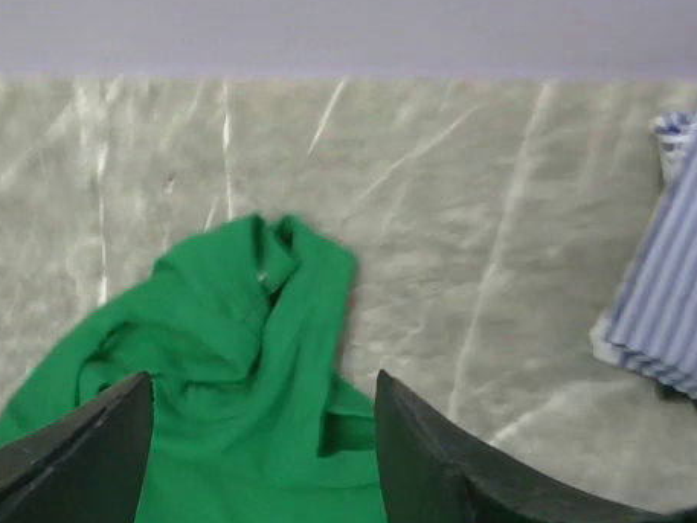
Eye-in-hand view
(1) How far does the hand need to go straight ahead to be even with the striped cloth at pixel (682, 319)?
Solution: 13.2 cm
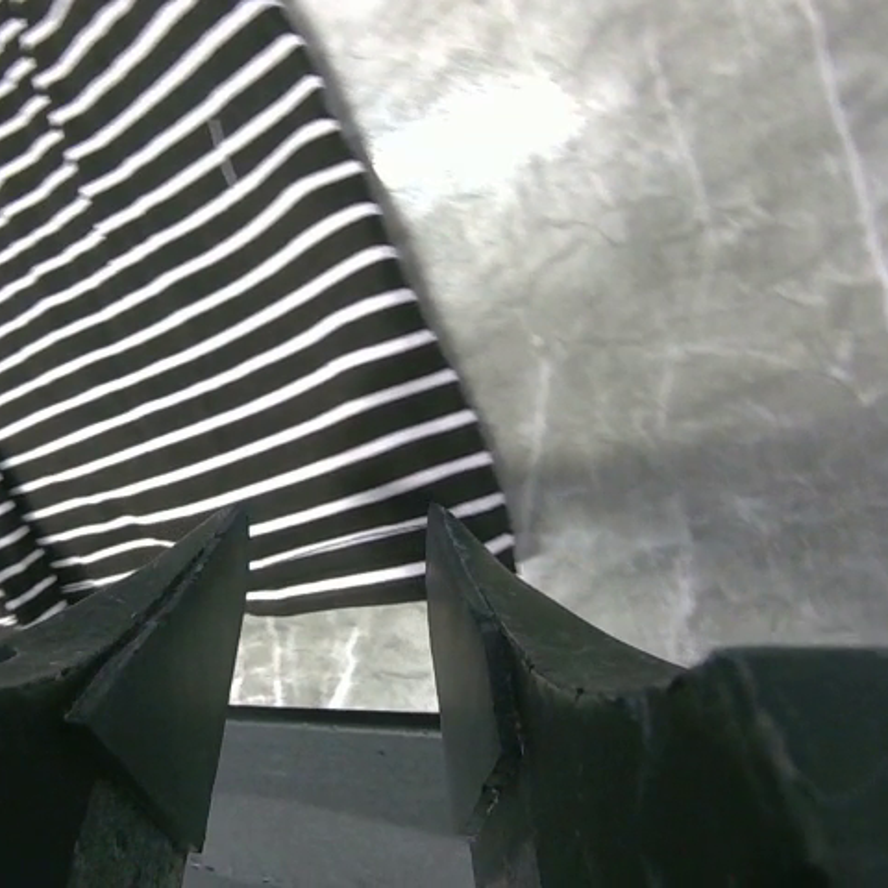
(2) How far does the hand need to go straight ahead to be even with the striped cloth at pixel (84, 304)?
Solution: 8.3 cm
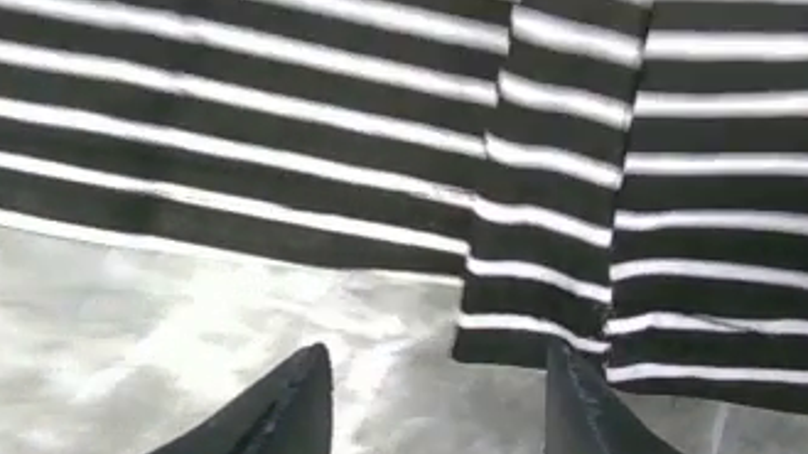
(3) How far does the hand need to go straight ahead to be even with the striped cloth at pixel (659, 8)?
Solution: 4.6 cm
